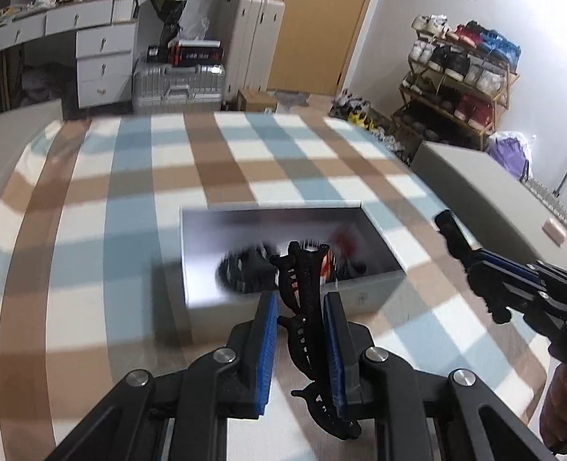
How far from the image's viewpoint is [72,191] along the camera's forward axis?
0.999 ft

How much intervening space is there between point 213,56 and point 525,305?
149.9cm

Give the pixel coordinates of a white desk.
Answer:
(80, 47)

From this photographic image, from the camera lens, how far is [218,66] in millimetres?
1261

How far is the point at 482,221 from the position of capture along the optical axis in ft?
1.444

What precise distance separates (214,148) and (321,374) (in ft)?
1.343

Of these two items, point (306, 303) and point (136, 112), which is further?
point (136, 112)

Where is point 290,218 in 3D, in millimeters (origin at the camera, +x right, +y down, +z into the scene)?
(7, -11, 277)

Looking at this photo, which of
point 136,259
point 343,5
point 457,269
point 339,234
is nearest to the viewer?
point 136,259

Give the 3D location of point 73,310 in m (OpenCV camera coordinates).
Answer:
(-0.189, 0.071, 0.200)

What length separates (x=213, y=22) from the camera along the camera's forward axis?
1565 millimetres

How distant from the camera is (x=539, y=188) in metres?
0.877

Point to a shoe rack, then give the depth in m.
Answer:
(458, 75), 1.154 m

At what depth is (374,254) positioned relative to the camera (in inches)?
10.79

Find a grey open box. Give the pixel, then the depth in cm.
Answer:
(386,289), 23.6 cm

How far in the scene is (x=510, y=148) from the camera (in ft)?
3.475

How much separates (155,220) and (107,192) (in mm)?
90

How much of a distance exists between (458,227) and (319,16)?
2.375 meters

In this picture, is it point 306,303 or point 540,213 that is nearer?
point 306,303

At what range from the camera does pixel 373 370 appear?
0.071 meters

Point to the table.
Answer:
[113,201]
